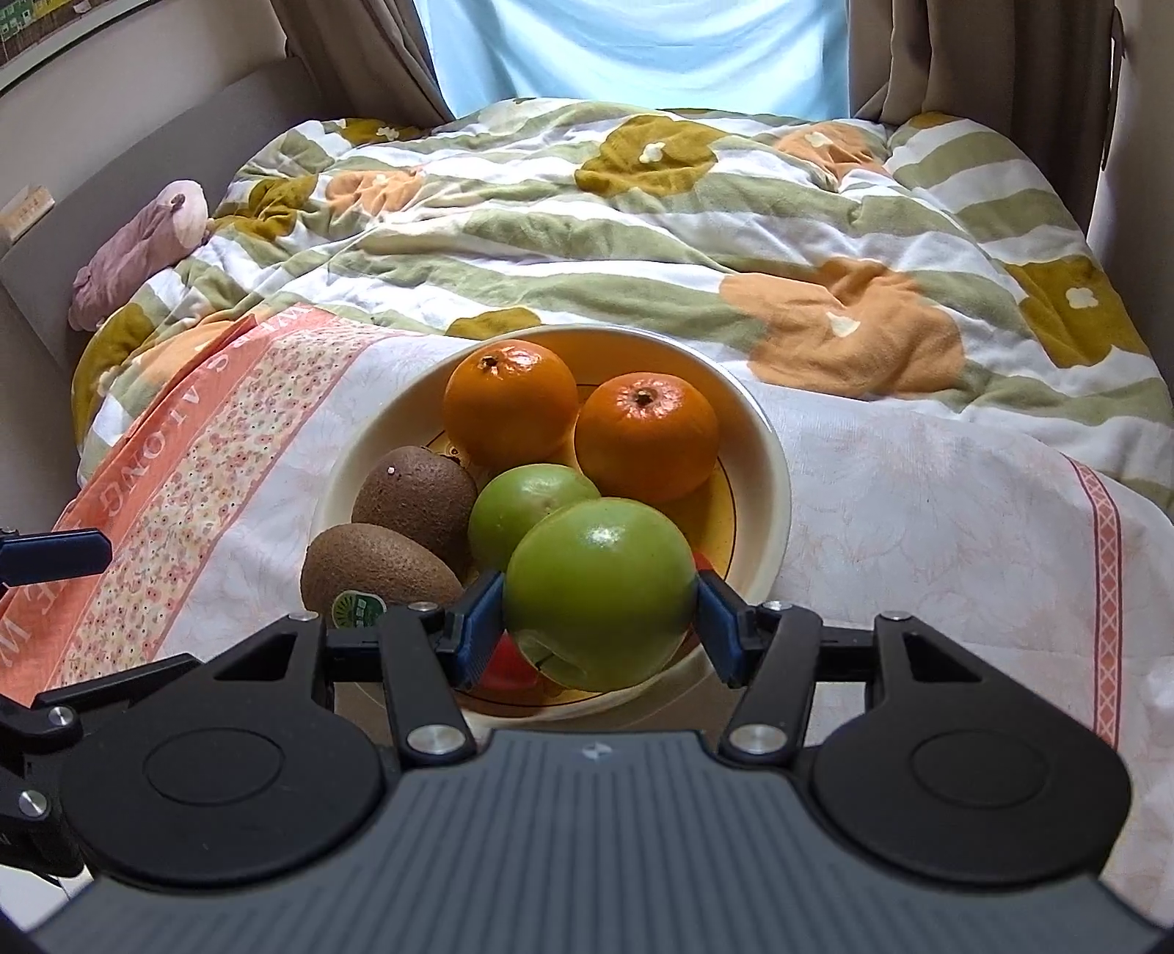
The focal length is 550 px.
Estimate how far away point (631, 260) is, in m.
0.682
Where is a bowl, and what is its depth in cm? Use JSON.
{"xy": [739, 518], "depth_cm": 21.4}
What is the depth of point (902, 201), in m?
0.600
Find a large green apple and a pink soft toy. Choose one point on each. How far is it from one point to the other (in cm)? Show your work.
Large green apple: pixel (601, 584), depth ≈ 11.6 cm
Pink soft toy: pixel (169, 230), depth ≈ 80.8 cm
Offset across the image ≈ 100.5 cm
Depth offset = 80.8 − 11.6 = 69.2 cm
Total distance = √(offset across the image² + depth offset²) = √(100.5² + 69.2²) = 122.0 cm
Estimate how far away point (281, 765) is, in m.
0.046
